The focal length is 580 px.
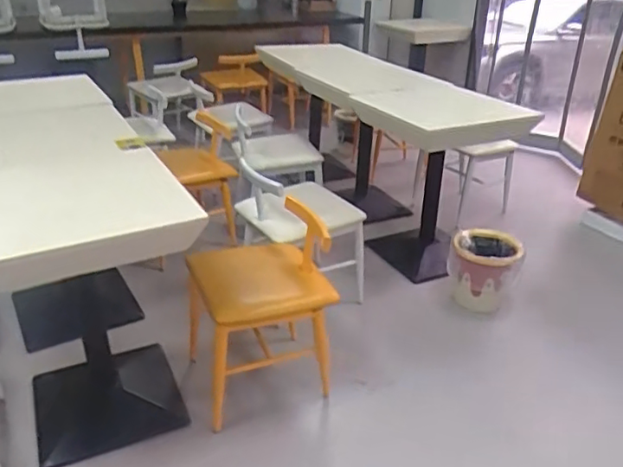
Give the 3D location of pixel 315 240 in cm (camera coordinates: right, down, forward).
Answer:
(1.4, 2.6, 208.8)

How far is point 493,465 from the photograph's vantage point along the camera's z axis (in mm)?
1663

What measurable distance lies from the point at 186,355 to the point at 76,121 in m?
1.00

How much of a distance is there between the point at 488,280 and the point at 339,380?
693 millimetres

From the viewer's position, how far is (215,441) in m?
1.78

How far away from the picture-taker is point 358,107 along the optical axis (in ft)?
9.12

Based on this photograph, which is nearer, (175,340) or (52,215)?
(52,215)

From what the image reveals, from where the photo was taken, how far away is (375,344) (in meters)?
2.23

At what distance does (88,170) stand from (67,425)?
788 mm

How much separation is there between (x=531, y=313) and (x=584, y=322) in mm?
178

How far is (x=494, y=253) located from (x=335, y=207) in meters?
0.63

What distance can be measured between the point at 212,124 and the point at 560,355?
6.045ft

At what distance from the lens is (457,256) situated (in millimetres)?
2295

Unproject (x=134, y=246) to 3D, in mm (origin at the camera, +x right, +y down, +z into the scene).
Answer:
(-451, 32, 1477)

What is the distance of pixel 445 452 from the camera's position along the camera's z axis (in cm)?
174.3

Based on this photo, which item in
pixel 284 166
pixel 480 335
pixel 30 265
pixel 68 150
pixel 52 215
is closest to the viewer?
pixel 30 265

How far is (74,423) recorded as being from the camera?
1.75 m

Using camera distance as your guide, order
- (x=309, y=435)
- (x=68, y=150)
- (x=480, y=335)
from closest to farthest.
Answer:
(x=309, y=435) → (x=68, y=150) → (x=480, y=335)

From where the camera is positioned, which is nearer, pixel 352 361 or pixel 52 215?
pixel 52 215

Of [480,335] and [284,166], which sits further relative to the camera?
[284,166]

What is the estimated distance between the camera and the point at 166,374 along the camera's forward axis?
1.96 m

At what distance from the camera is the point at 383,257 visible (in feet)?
8.81

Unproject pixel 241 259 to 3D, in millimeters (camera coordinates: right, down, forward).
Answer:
(-226, 85, 1877)
